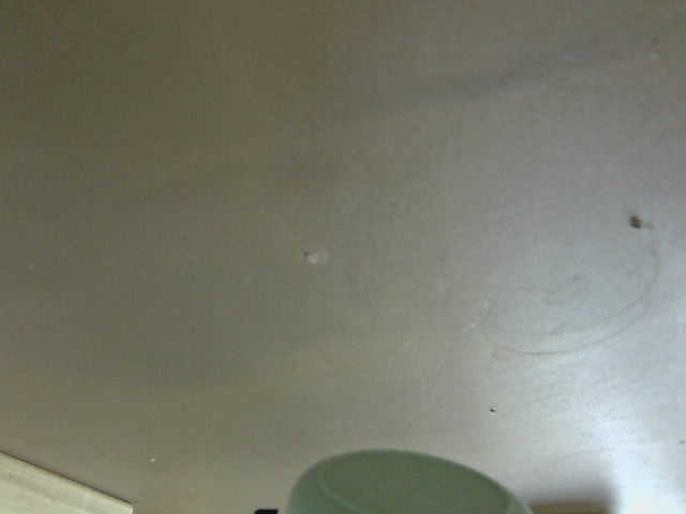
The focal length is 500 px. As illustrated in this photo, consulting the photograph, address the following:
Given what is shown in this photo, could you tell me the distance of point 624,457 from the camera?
297mm

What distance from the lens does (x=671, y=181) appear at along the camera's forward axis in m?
0.129

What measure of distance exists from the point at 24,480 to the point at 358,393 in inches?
8.73

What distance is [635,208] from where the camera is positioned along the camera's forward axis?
0.448 ft

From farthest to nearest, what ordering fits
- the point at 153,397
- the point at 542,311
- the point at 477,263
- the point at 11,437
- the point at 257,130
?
the point at 11,437 > the point at 153,397 > the point at 542,311 > the point at 477,263 > the point at 257,130

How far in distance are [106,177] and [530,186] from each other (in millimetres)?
110

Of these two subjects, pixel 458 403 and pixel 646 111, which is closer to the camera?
pixel 646 111

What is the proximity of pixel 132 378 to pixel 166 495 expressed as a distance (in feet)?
0.613

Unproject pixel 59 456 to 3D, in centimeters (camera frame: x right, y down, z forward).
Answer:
(-16.9, 12.0, 29.3)

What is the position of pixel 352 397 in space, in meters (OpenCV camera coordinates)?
(0.004, 0.066, 0.231)

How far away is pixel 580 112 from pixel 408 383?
0.466ft

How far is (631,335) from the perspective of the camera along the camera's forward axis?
0.620 feet

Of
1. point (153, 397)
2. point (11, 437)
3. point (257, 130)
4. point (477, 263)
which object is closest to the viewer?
point (257, 130)

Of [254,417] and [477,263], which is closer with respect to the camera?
[477,263]

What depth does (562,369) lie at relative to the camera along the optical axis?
0.211 metres

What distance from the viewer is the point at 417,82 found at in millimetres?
107

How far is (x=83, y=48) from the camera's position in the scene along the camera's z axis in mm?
101

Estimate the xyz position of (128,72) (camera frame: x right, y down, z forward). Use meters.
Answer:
(-0.046, -0.039, 0.105)

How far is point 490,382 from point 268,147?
153 mm

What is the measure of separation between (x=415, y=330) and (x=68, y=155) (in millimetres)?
126

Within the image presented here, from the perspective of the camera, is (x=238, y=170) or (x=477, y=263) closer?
(x=238, y=170)

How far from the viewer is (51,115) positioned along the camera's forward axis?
0.114m

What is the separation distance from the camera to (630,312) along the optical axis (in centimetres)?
17.7
